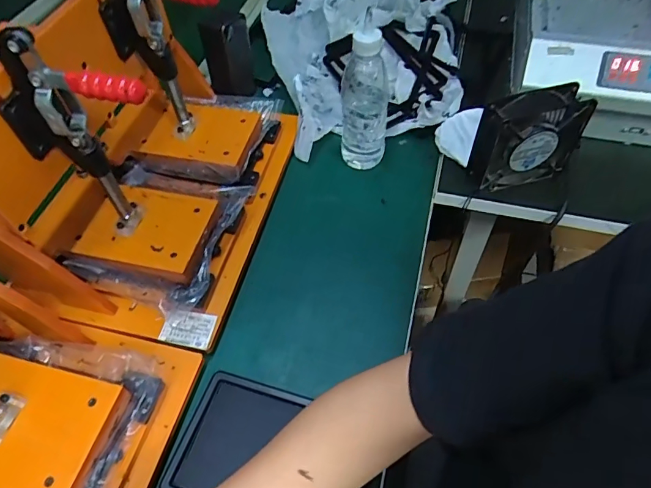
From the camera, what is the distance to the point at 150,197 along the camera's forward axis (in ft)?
1.752

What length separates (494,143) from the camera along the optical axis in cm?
54.5

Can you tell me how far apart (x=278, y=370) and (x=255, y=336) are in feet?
0.155

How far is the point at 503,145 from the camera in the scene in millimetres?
542

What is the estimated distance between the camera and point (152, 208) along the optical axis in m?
0.522

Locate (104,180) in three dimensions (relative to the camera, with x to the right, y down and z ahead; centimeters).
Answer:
(-22.3, -6.5, 45.7)

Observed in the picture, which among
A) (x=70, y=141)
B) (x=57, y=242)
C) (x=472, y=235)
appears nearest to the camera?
(x=70, y=141)

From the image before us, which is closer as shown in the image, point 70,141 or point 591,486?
point 591,486

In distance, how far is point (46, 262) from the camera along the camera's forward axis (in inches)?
16.90

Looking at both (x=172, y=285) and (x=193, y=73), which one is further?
(x=193, y=73)

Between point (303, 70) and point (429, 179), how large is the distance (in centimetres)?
29.7

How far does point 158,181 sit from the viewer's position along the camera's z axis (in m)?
0.567

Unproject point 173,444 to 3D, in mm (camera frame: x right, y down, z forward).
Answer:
(-144, 190, 427)

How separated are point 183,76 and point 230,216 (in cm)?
25.1

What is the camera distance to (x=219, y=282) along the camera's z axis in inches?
19.92

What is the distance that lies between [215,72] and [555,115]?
48.7 centimetres

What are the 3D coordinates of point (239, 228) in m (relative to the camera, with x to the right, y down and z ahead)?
(-0.105, -0.019, 0.550)

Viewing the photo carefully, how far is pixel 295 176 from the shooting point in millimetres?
625

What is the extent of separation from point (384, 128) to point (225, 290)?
0.327m

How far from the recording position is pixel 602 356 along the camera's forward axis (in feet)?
0.754

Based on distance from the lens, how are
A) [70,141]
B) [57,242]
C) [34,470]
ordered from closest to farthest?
[34,470]
[70,141]
[57,242]

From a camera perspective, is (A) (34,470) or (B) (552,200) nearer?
(A) (34,470)

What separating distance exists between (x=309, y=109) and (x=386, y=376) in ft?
1.501
